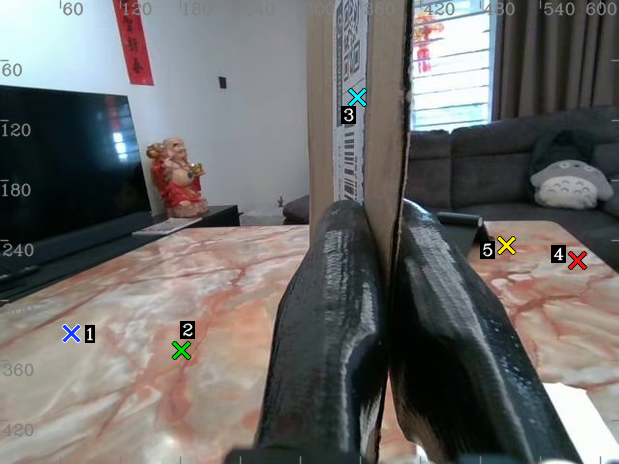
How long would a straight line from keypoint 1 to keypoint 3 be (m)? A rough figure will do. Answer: 0.53 m
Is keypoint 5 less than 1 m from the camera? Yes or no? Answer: yes
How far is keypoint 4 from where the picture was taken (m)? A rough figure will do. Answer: 0.57 m
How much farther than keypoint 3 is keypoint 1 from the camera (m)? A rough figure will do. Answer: 0.39 m
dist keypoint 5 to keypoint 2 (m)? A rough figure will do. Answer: 0.53 m
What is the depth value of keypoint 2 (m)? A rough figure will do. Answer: 0.43 m
